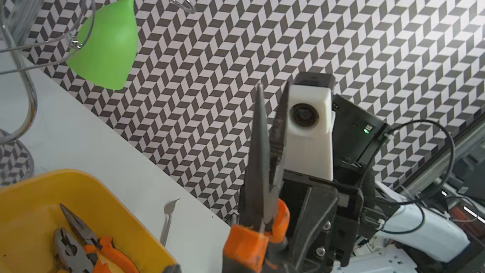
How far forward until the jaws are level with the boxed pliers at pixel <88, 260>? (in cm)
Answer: 15.4 cm
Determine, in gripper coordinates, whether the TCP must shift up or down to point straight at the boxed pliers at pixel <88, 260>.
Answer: down
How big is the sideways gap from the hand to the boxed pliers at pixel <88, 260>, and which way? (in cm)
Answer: left by 17.0 cm
